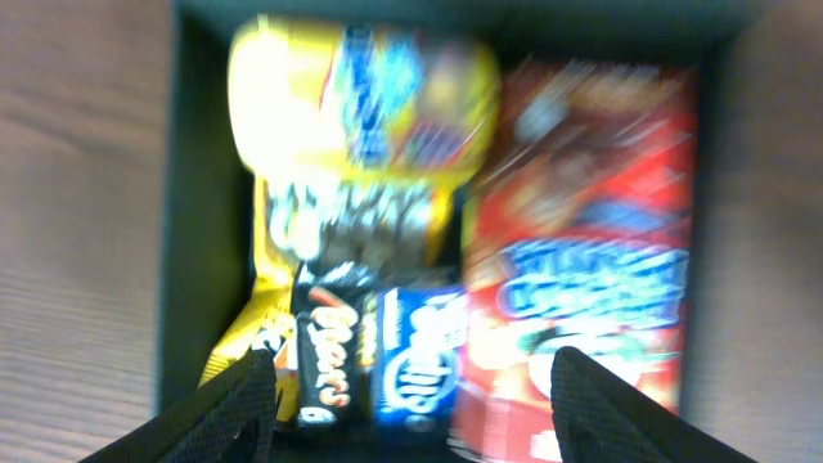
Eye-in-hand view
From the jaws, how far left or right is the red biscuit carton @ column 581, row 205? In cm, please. 6.0cm to the right
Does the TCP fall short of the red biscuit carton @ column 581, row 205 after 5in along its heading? nope
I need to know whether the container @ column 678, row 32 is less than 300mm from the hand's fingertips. yep
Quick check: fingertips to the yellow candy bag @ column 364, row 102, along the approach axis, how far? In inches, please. approx. 3.0in
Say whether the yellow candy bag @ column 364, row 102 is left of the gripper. yep
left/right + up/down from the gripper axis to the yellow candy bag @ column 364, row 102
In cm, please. 1.5cm to the left, 5.2cm up
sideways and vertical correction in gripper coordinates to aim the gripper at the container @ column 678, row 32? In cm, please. 9.1cm to the right, 7.4cm up
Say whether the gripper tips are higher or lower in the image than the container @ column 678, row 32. lower
